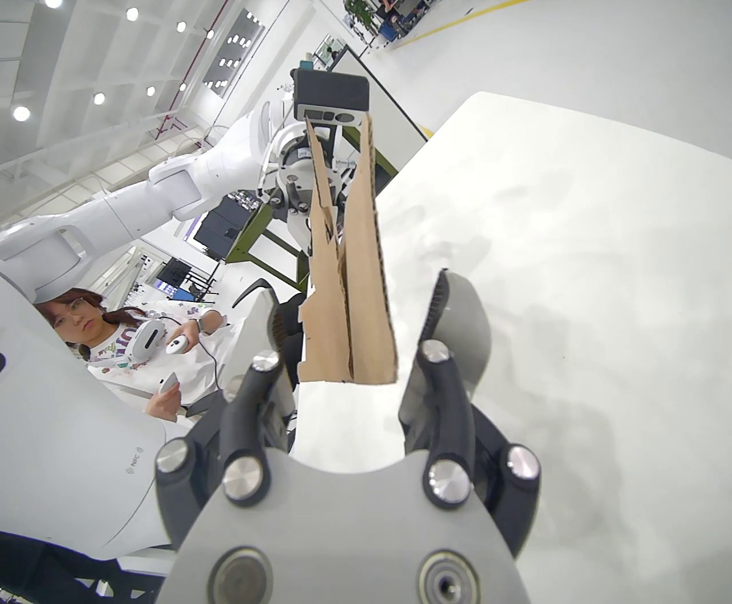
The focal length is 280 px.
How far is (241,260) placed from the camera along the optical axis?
1.07 meters

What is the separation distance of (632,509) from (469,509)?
0.19 metres

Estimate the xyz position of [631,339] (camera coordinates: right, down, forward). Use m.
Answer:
(0.193, 0.041, 0.185)

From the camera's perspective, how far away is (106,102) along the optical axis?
3881 millimetres

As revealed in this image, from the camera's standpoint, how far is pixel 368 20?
128.64 inches

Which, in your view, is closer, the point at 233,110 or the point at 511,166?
the point at 511,166

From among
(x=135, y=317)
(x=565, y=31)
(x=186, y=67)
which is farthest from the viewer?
(x=186, y=67)

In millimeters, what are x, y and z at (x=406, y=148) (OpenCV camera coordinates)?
(221, -719, 1454)

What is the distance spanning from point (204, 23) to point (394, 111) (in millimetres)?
5847

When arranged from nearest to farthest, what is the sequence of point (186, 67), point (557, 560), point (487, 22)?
point (557, 560) → point (487, 22) → point (186, 67)

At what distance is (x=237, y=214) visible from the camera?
4.16 metres

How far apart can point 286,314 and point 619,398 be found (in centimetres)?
88.0

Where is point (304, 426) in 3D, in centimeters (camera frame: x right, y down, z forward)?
(-10.2, 24.3, 45.0)

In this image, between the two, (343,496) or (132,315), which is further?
(132,315)

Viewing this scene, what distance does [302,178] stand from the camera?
30.1 centimetres

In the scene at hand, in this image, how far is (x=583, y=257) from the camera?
0.788 feet

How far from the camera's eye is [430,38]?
96.12 inches

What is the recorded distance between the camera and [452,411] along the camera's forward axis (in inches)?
2.74

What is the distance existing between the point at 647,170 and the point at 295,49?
5.65 metres

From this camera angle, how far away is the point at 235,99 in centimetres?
480.7

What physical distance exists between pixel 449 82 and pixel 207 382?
215.2 centimetres

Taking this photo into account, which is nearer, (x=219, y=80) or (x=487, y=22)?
(x=487, y=22)

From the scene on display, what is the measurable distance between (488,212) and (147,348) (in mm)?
1050
